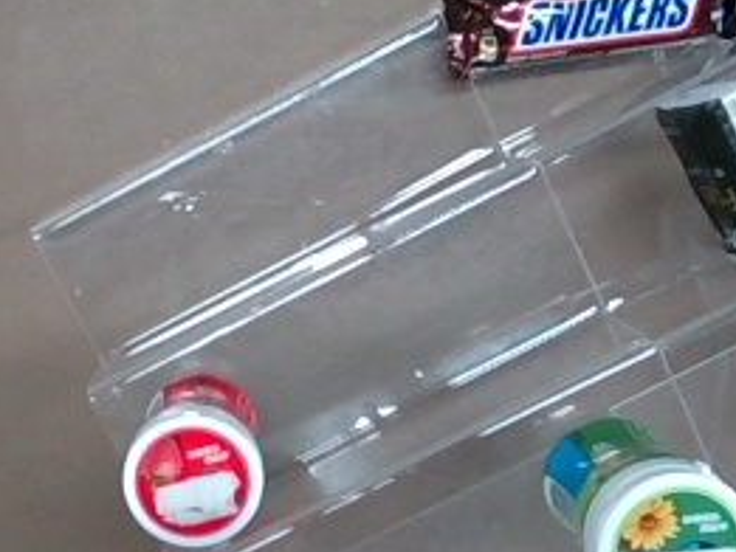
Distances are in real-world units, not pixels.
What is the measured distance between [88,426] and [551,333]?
245mm

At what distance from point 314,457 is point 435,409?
0.068 meters

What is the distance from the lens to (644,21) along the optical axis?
0.526 meters

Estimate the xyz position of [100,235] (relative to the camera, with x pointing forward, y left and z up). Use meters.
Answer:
(0.557, 0.135, 0.021)

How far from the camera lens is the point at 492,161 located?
1.863ft

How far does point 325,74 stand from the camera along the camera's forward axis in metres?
0.557

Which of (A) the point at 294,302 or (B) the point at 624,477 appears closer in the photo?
(B) the point at 624,477

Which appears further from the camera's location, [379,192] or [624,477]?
[379,192]

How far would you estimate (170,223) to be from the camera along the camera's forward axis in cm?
56.0

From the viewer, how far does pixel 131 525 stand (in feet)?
1.907

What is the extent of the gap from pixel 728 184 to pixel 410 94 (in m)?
0.163

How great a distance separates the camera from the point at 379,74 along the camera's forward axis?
0.558 metres

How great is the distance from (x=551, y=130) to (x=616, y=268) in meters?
0.079

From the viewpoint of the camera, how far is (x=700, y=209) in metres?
0.574

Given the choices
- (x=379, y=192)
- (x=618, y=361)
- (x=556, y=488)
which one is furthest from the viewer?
(x=379, y=192)

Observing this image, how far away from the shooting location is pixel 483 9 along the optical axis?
1.725 ft

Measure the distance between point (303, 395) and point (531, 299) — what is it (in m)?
0.128

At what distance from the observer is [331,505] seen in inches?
21.04

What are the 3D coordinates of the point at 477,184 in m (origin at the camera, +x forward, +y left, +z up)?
(0.569, -0.054, 0.045)

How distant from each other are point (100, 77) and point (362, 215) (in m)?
0.147

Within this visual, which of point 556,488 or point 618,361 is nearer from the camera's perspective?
point 556,488

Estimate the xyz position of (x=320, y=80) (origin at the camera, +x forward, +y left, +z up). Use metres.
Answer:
(0.556, 0.024, 0.096)

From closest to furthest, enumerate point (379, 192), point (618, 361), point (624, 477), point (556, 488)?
point (624, 477), point (556, 488), point (618, 361), point (379, 192)
